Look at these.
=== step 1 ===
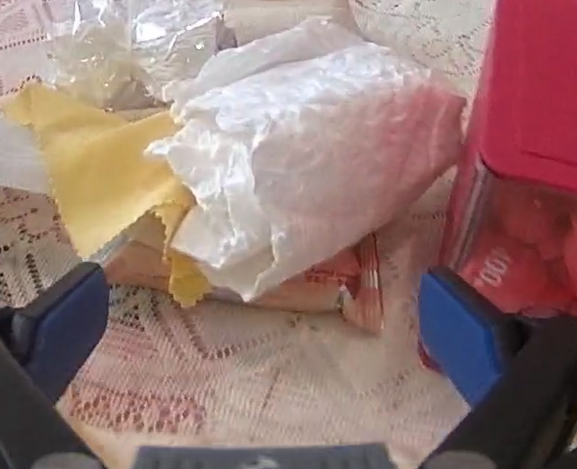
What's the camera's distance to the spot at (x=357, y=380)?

266 mm.

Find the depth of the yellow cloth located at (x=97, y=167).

265 mm.

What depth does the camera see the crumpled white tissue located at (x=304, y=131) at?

234 mm.

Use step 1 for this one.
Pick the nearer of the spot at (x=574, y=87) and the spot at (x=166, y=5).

The spot at (x=574, y=87).

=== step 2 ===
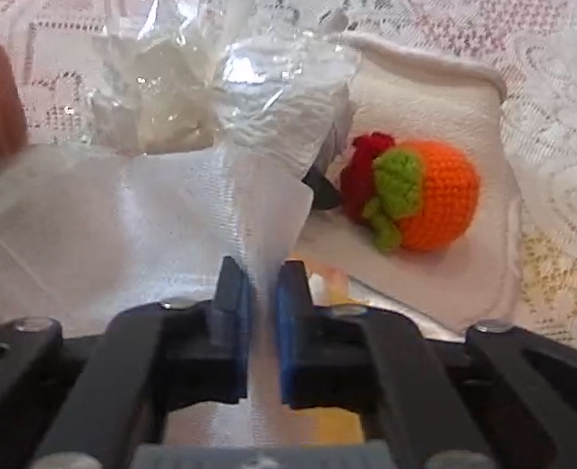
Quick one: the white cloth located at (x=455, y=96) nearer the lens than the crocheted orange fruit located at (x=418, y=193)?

No.

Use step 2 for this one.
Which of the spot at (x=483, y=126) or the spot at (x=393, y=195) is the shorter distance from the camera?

The spot at (x=393, y=195).

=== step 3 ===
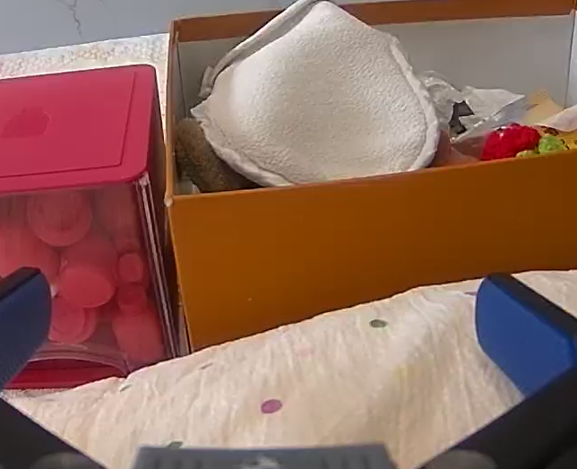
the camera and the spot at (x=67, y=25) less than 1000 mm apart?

No.

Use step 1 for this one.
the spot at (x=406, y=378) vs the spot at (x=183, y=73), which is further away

The spot at (x=183, y=73).

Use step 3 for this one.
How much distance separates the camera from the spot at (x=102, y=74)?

339 mm.

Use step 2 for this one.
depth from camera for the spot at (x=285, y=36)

244 mm.

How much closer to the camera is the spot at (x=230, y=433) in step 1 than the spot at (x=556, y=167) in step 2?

76 mm.

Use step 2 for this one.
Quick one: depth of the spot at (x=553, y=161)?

329 mm.

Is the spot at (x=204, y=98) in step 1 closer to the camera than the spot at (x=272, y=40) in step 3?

Yes.

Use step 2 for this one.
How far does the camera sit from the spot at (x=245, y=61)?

235 mm.

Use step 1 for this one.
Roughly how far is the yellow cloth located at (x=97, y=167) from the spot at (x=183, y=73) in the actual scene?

78 mm.

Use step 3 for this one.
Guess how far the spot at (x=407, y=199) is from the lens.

246 mm.

